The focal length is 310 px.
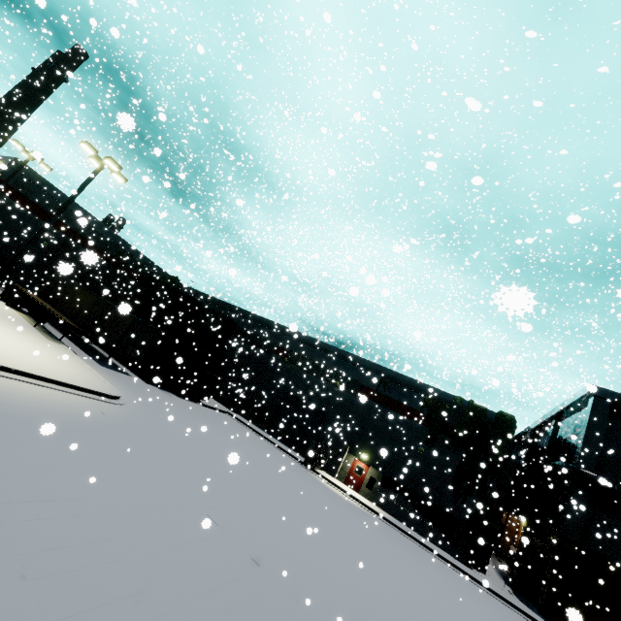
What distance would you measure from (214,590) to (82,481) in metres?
4.26

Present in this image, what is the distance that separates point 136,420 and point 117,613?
10.8m

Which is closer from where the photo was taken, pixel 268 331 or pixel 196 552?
pixel 196 552

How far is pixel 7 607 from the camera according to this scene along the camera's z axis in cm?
427

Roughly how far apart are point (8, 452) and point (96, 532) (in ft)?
10.4

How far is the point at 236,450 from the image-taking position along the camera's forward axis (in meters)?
19.2

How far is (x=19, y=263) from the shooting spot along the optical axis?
103ft

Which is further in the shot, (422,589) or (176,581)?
(422,589)

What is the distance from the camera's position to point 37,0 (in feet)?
16.8

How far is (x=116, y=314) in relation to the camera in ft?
77.9

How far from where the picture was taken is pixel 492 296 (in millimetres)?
9180

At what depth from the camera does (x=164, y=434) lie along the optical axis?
14898 millimetres

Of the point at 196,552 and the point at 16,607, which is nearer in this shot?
the point at 16,607

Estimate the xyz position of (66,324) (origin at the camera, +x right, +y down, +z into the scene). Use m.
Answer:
(-15.89, 0.92, 20.22)

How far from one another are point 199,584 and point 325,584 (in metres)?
4.73

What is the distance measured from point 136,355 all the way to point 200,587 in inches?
802

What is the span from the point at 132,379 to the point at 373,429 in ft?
66.4

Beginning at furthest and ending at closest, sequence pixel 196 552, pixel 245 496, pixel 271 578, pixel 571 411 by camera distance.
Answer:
pixel 571 411 > pixel 245 496 > pixel 271 578 > pixel 196 552

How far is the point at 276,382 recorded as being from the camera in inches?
1325

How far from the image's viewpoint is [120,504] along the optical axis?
7.85 m

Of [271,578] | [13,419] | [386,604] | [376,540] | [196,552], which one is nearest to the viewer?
[196,552]

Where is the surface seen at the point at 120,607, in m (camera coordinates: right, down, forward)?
(-3.15, 4.94, 5.16)

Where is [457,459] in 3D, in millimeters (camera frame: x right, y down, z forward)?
(11718, 11872, 24750)
